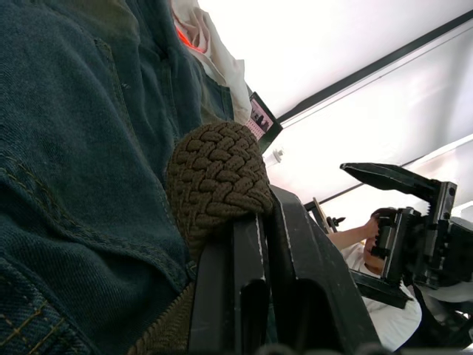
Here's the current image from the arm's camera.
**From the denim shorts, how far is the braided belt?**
My estimate is 102 mm.

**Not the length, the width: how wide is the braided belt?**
Close to 30 mm.

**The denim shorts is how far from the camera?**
Depth: 145 mm.

